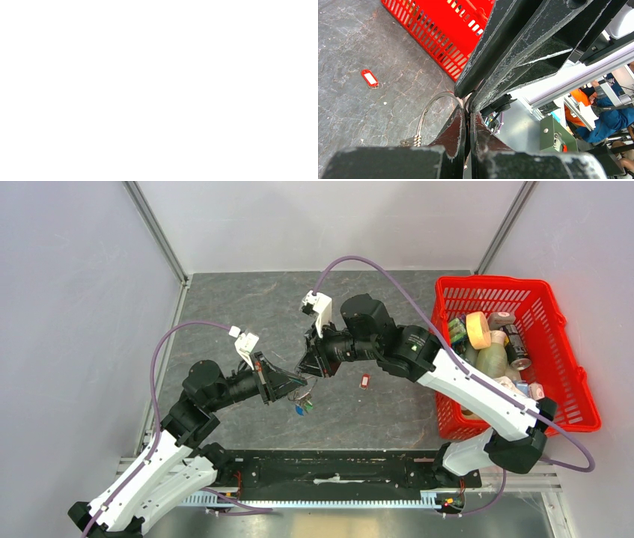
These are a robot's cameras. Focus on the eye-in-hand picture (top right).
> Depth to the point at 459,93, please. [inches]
4.6 in
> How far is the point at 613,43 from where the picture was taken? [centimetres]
39.4 cm
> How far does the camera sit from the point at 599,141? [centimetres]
148.1 cm
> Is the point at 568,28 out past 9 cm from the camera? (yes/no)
Yes
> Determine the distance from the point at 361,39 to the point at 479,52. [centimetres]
47.7 cm
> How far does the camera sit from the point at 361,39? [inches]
18.3 in
